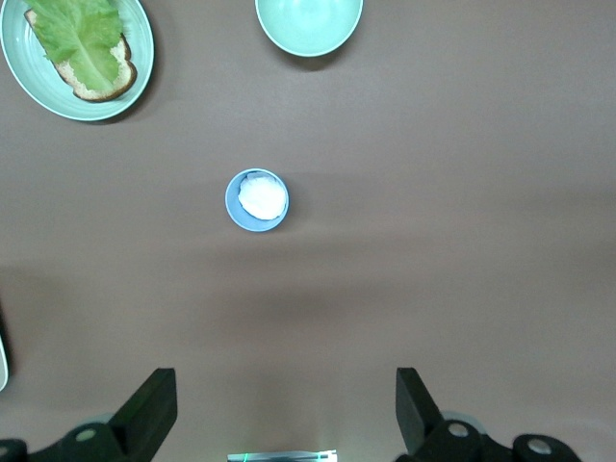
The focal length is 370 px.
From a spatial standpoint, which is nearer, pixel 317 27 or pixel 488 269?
pixel 317 27

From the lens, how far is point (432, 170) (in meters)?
0.557

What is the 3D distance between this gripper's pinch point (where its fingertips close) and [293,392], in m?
0.511

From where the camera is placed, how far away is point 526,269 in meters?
0.591

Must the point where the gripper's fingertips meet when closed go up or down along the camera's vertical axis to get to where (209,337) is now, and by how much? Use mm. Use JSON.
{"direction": "down", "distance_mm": 105}

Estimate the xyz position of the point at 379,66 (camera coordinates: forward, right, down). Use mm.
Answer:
(525, 97, -238)

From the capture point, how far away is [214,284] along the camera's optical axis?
1.934ft

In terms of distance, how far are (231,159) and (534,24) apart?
1.533 ft

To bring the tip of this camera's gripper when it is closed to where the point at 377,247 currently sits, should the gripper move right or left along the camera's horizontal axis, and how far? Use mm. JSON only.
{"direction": "right", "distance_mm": 114}

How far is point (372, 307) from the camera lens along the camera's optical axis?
23.66 inches

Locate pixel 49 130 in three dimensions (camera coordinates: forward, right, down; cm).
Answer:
(53.6, -37.9, -15.2)

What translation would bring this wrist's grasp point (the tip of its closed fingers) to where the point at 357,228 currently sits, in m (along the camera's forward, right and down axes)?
(0.410, 0.082, -0.072)

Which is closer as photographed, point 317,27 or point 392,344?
point 317,27

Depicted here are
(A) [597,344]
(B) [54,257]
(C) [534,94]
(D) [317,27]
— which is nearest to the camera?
(D) [317,27]

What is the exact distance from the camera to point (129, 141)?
54.1 centimetres

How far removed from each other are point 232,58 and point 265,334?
1.381ft

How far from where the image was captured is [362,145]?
1.797ft

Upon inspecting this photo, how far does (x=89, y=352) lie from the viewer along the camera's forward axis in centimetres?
61.2

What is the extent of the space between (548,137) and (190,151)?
0.529 meters

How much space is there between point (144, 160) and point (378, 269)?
390 mm

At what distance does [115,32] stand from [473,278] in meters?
0.627

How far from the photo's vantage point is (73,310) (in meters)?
0.595

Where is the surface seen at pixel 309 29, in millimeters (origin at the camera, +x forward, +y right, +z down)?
(504, -2, -280)

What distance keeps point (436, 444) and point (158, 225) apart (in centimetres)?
54.5

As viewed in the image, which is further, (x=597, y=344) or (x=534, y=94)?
(x=597, y=344)

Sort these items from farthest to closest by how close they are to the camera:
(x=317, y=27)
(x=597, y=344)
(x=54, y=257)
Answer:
(x=597, y=344), (x=54, y=257), (x=317, y=27)

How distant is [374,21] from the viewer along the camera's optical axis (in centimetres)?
51.2
